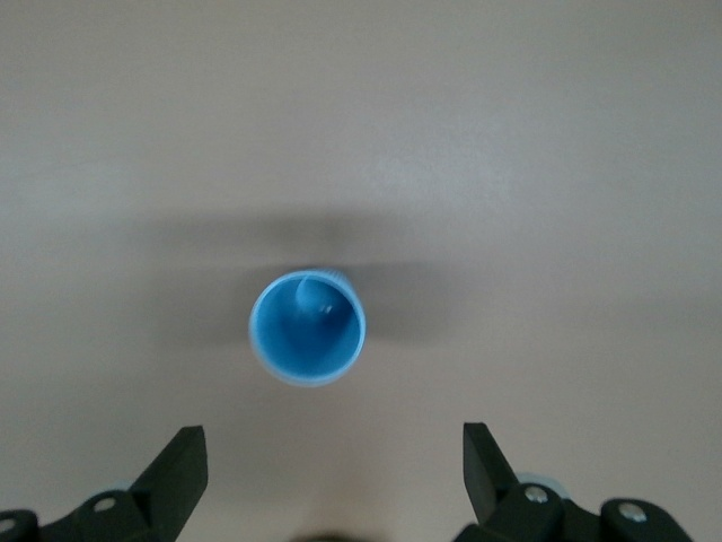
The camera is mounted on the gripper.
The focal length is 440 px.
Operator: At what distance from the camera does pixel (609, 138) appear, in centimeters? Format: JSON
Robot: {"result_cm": 38.1}
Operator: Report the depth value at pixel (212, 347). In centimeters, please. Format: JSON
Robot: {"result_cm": 42.6}
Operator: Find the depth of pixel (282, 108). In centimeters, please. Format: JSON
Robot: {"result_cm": 38.3}
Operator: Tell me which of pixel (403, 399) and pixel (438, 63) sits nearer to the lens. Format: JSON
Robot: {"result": "pixel (438, 63)"}
